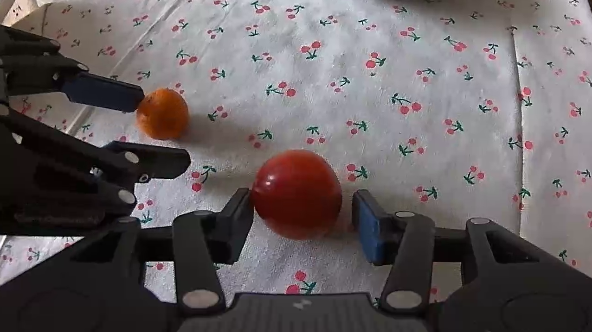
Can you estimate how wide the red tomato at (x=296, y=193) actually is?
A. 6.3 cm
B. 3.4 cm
B
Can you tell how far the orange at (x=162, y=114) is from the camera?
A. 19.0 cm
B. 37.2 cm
A
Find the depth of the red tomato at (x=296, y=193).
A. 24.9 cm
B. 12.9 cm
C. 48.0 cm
B
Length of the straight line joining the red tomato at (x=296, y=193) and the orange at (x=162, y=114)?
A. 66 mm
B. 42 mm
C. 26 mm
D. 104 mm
D
